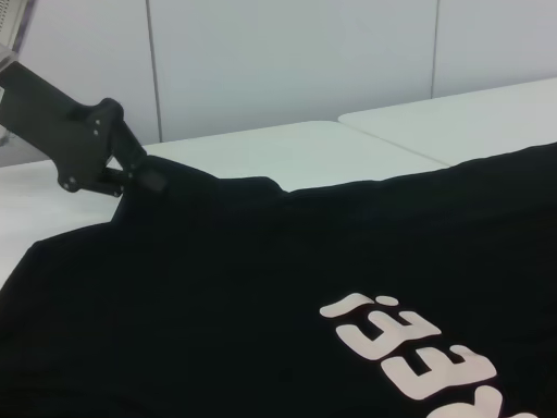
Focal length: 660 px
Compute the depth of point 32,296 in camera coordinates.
I'd estimate 0.413 meters.
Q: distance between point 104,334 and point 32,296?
They're about 0.070 meters apart.
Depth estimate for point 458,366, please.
Close to 0.342 meters.
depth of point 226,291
Approximately 0.417 meters.
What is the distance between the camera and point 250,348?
The depth is 0.359 meters.
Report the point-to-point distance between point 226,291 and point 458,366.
That's roughly 0.148 meters.
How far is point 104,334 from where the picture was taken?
Somewhere near 0.374 meters.
